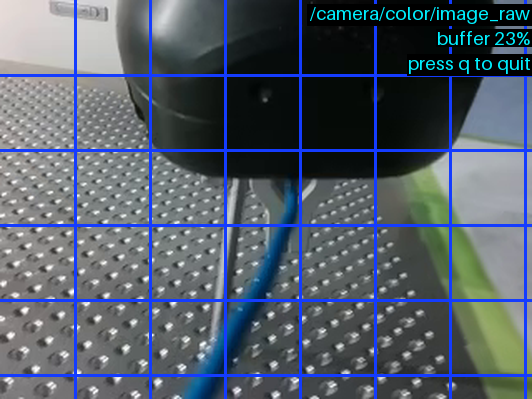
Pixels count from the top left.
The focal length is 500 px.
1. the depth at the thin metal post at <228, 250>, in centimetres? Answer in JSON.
{"estimate_cm": 24.3}
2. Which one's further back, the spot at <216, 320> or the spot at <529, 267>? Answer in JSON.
{"estimate": "spot at <529, 267>"}
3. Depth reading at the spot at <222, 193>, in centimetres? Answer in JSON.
{"estimate_cm": 43.2}
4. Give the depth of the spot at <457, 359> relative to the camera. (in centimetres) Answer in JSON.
{"estimate_cm": 30.1}
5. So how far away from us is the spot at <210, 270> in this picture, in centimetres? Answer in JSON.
{"estimate_cm": 34.0}
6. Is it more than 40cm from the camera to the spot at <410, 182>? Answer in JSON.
{"estimate": true}
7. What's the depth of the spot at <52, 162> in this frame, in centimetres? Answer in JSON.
{"estimate_cm": 43.3}
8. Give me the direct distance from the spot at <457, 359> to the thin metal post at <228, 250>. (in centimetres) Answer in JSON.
{"estimate_cm": 16.0}
